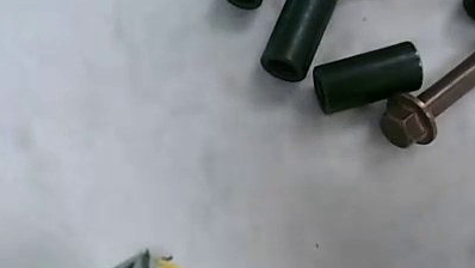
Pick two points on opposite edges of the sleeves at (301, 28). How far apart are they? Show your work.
Real size ~ 1.6 cm
Edge pixels: (278, 18), (321, 37)
Size in the image = sqrt((321 - 278)**2 + (37 - 18)**2) = 47 px
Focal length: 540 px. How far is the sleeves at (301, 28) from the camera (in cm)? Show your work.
Distance from the camera = focal length * real size / size in the image = 540 * 1.6 / 47 = 18.4 cm
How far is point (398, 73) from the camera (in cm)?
17.1
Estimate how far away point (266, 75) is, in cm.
19.0
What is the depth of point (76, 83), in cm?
19.7
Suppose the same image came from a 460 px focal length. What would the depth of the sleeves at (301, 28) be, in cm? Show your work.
Distance from the camera = focal length * real size / size in the image = 460 * 1.6 / 47 = 15.7 cm
